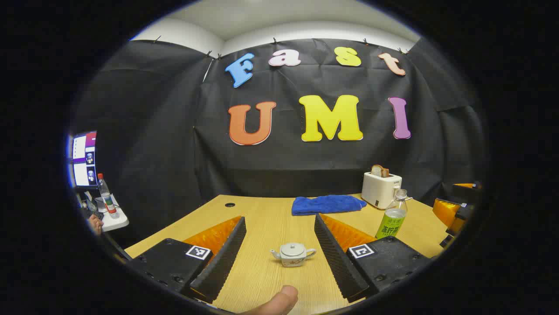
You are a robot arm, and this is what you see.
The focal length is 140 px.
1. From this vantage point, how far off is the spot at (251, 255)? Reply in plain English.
The spot at (251, 255) has a depth from the camera of 10.9 inches.
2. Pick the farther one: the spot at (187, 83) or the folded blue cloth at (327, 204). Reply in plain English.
In terms of distance to the camera, between the spot at (187, 83) and the folded blue cloth at (327, 204) the larger belongs to the spot at (187, 83).
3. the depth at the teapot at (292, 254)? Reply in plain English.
In this image, the depth of the teapot at (292, 254) is roughly 8.4 inches.
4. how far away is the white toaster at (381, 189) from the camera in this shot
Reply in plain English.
The white toaster at (381, 189) sits 17.8 inches from the camera.
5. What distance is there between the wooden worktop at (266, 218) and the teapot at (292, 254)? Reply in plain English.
The segment joining the wooden worktop at (266, 218) and the teapot at (292, 254) has a length of 11.6 inches.
